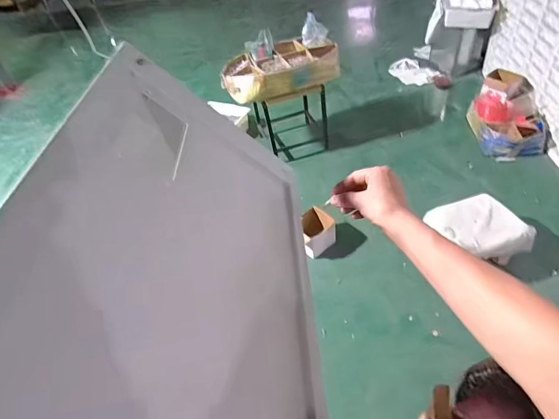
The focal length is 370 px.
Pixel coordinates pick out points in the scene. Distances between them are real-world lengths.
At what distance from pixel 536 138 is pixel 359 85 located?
1.126 meters

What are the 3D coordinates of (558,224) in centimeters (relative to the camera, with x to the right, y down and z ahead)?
(114.8, 6.3, 145.6)

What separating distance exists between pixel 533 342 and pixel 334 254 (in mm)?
1159

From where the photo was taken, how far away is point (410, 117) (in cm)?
243.5

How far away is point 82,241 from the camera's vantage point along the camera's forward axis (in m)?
0.290

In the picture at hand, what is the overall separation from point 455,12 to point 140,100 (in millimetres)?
2264

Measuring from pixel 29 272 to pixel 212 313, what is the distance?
0.492 feet

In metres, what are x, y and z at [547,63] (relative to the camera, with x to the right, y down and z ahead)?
(1.271, -0.692, 1.681)

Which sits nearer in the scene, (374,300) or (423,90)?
(374,300)

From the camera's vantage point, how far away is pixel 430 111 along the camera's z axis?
243.1 cm

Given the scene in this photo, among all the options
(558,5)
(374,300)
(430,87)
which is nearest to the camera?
(374,300)

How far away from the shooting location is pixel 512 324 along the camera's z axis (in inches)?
10.85

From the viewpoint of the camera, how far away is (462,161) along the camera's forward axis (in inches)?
70.14

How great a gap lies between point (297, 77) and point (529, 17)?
1257 millimetres

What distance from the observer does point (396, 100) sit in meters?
2.377

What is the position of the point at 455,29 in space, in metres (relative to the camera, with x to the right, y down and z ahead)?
(1.079, -1.104, 2.215)

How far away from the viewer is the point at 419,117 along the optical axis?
2.431m

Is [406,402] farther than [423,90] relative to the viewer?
No

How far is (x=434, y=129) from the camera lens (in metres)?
1.966

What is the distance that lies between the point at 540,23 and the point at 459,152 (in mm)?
707

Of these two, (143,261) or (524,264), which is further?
(524,264)

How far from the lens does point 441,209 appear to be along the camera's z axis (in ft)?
4.590

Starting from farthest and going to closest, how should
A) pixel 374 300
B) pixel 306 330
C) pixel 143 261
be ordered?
pixel 374 300 → pixel 306 330 → pixel 143 261
